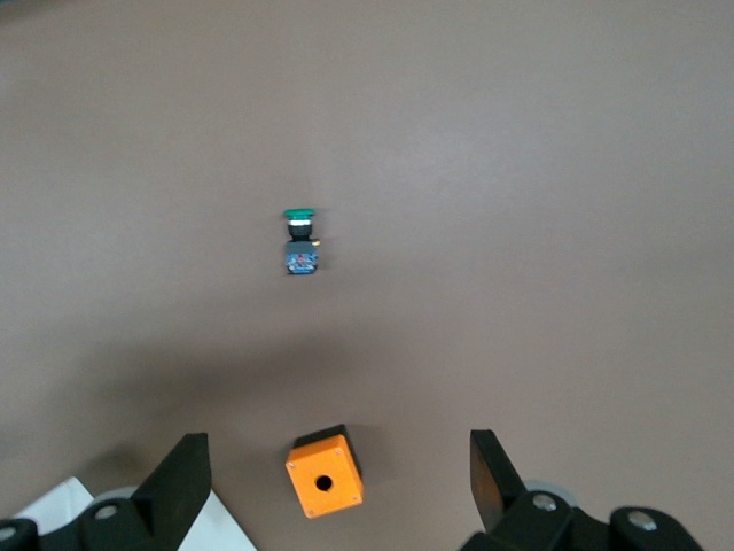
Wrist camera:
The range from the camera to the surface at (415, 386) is 58.5 cm.
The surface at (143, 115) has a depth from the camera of 54.1 cm.
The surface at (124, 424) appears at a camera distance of 60.0 cm.
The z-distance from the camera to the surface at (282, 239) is 56.0 cm.
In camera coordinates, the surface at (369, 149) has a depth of 54.3 cm.
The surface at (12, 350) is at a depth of 58.7 cm.
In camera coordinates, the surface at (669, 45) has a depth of 51.8 cm.
